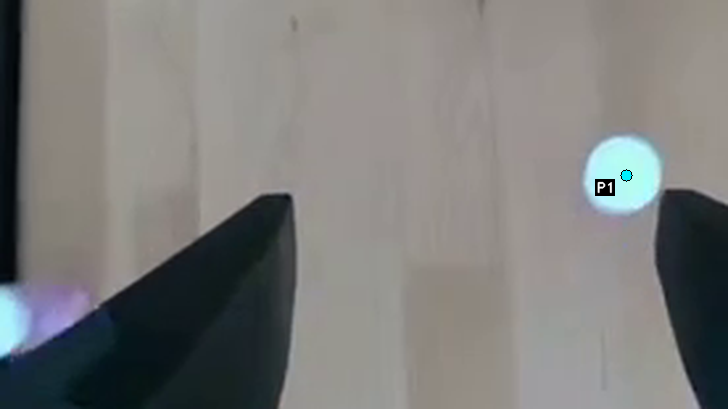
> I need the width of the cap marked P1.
3 centimetres
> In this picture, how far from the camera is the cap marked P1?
30 centimetres
